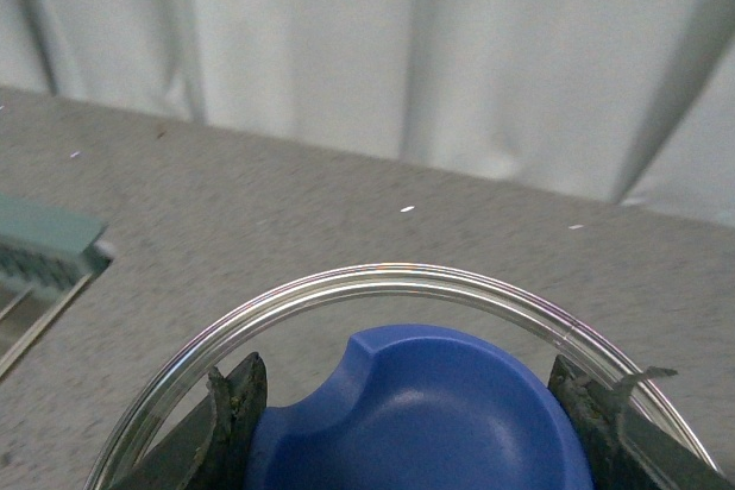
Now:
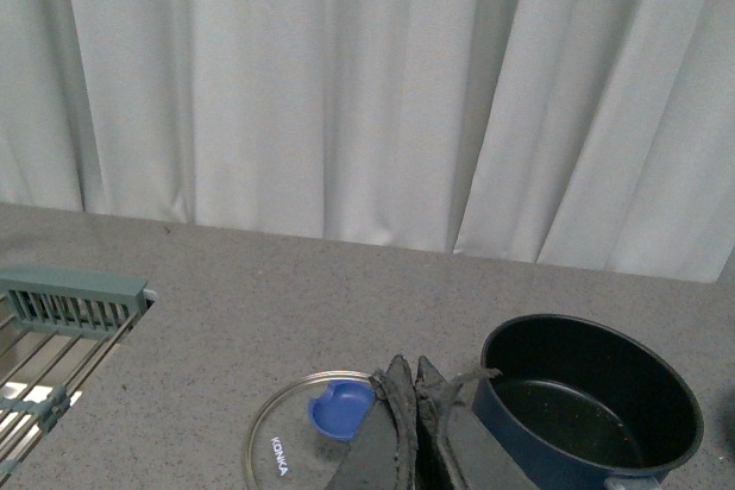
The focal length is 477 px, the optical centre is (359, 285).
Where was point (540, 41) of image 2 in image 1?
out of view
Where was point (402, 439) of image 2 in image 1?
on the gripper
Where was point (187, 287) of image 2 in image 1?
[164, 241]
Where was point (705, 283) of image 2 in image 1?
out of view
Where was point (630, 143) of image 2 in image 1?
out of view
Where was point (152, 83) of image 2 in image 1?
out of view
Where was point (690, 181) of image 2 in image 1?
out of view
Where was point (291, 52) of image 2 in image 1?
out of view
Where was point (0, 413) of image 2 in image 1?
out of view
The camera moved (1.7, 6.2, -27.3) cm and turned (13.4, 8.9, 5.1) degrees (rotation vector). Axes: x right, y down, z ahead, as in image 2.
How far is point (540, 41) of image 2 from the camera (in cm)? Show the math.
Same point in image 1: out of view, so can't triangulate
Depth by eye ≈ 53.8 cm
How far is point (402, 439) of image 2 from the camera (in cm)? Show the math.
Same point in image 1: it moves with the camera, so can't triangulate
Depth by eye ≈ 7.4 cm
